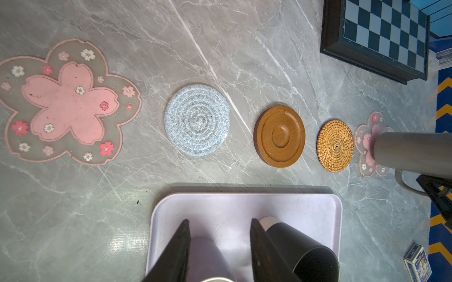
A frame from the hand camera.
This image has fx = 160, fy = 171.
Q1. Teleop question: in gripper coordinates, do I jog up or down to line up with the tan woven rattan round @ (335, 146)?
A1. Down

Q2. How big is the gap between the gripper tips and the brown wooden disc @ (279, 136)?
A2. 24.2 cm

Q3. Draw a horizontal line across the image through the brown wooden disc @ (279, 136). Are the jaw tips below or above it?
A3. Below

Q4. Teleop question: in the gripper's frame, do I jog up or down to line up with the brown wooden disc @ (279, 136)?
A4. Down

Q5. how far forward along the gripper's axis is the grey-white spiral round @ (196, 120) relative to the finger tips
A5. 17.5 cm

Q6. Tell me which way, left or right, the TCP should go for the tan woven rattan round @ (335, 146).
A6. Right

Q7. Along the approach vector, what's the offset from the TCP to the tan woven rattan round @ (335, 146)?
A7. 23.8 cm

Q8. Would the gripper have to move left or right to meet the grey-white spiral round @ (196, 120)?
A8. Left

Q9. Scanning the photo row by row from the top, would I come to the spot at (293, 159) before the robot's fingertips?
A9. Yes

